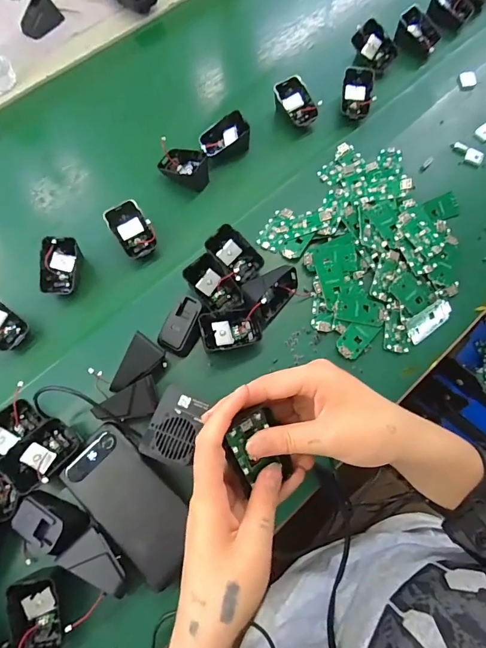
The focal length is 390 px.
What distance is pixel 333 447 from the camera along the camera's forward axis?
0.264 metres

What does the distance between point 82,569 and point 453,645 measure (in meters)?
0.298

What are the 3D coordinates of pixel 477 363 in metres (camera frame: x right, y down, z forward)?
(0.384, 0.064, 0.641)

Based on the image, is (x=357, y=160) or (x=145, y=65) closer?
(x=357, y=160)

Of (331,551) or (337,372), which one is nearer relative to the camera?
(337,372)

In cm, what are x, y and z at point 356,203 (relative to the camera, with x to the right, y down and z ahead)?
(14.8, -15.7, 50.8)

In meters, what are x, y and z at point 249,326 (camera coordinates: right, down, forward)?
(0.008, 0.003, 0.458)

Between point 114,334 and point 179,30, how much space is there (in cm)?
60.5

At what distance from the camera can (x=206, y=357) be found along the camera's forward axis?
459mm

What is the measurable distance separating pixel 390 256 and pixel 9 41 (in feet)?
2.341

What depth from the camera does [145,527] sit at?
0.379 meters

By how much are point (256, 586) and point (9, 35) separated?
2.839 ft

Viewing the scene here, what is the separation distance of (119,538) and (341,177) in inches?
19.76

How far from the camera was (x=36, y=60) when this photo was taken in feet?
2.129

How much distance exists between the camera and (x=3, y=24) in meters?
0.658

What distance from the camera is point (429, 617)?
0.229 metres

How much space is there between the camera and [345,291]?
1.561 feet

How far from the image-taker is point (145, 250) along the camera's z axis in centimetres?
50.1

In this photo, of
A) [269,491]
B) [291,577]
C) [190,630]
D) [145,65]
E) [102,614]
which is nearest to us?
[190,630]

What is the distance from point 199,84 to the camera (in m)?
0.773

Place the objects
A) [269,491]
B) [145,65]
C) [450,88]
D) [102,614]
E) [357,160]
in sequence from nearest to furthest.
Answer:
[269,491] → [102,614] → [357,160] → [450,88] → [145,65]

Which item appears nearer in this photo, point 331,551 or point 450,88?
point 331,551

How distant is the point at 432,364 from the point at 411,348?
0.031 meters
